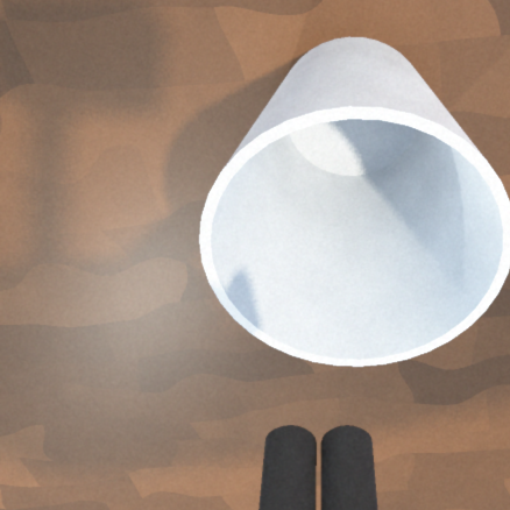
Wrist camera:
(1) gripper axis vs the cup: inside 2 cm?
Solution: No
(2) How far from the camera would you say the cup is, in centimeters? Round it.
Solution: 25
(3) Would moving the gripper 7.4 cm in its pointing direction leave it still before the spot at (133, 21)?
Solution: Yes
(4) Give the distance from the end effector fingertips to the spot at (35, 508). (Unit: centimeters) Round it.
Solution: 42
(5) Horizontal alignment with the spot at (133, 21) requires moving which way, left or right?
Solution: left
